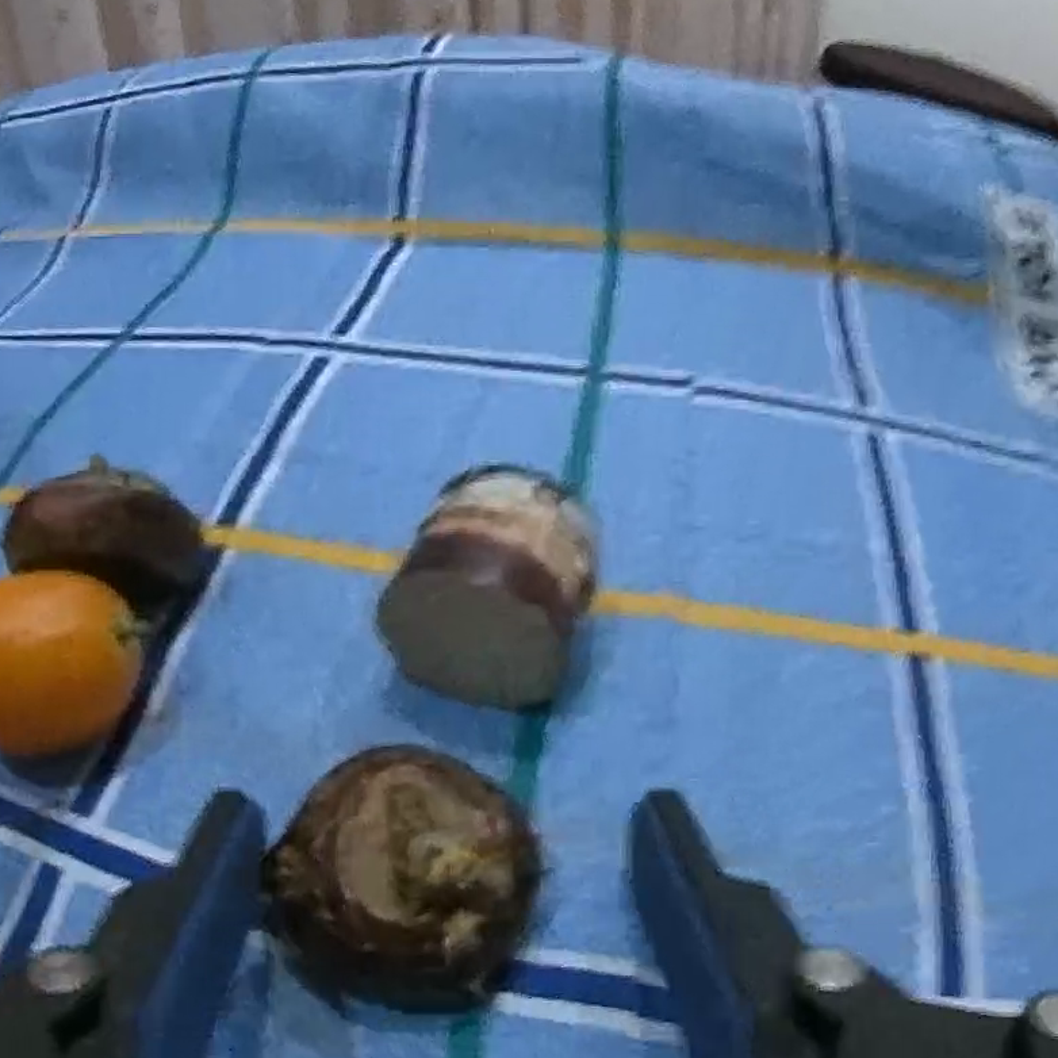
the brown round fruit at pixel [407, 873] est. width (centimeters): 3.8
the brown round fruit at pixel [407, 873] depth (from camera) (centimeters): 10.9
